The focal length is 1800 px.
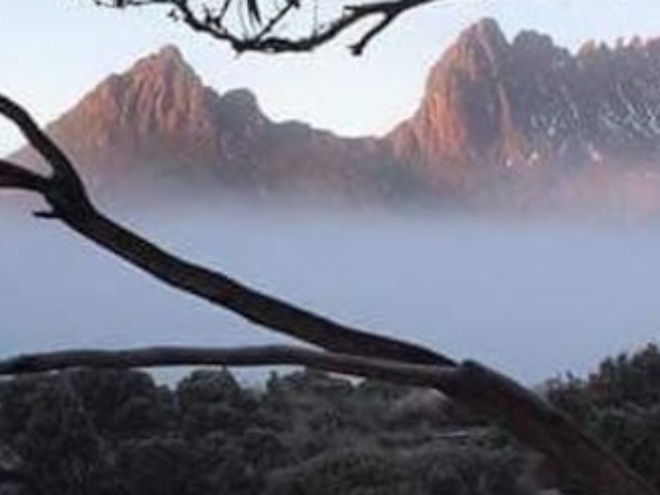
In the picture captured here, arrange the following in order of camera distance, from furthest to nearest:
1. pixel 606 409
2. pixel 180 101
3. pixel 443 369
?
pixel 180 101, pixel 606 409, pixel 443 369

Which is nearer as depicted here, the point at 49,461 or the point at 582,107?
the point at 49,461

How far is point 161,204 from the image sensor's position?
62.1 m

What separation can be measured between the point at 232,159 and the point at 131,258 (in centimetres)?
6323

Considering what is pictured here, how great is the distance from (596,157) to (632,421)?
5028 cm

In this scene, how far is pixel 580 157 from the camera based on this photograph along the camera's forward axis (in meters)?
75.4

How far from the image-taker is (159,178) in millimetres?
62763

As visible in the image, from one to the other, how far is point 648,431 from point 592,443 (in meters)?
22.7

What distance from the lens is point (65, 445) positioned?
30.8 meters

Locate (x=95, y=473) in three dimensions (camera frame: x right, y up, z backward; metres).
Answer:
(-3.84, -3.71, -29.88)

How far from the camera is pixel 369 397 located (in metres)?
35.7

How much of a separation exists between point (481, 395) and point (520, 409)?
8 cm

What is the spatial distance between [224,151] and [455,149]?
11276 mm

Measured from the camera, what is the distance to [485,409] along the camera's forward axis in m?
3.73

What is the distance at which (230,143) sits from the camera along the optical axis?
67.1 metres

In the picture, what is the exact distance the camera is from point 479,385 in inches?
145

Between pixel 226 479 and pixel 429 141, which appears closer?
pixel 226 479

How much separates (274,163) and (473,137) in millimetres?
9096

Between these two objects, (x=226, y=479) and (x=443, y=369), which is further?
(x=226, y=479)

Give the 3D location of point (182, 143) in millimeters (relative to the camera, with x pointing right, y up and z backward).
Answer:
(-5310, 3735, -64981)

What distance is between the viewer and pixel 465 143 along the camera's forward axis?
241 feet

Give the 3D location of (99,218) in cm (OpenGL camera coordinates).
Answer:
(-49, 6, -386)

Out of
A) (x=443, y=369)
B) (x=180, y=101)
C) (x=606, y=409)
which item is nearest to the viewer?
(x=443, y=369)
